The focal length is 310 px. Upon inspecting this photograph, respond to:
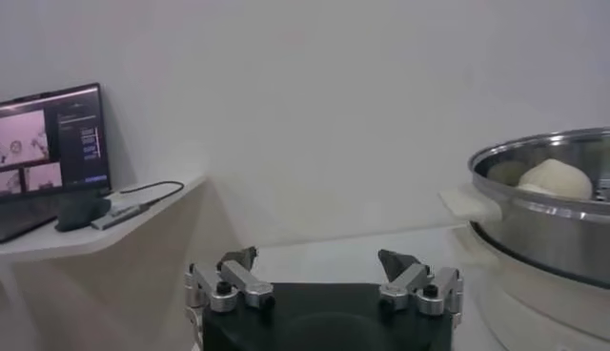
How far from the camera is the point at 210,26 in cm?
66.9

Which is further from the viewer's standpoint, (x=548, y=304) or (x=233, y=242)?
(x=233, y=242)

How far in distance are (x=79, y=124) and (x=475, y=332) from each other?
2.885 feet

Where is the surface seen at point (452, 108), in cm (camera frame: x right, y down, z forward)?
(29.9, -14.1, 64.1)

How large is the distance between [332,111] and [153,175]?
456mm

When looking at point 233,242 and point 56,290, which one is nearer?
point 233,242

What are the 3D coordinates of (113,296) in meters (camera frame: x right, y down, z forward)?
(-0.533, 0.329, 0.859)

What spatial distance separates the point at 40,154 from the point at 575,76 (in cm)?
116.5

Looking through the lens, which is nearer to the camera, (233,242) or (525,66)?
(525,66)

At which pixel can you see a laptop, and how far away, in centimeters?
(51, 143), 73.6 centimeters

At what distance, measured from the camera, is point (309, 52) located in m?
0.654

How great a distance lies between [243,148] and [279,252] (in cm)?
25.1

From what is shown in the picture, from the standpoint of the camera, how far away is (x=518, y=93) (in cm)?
61.8

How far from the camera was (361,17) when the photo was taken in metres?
0.626

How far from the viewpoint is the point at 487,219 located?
33.2 centimetres

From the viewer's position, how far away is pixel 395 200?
697mm

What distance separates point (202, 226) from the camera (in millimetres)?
775

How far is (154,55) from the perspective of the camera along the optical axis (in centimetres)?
69.9
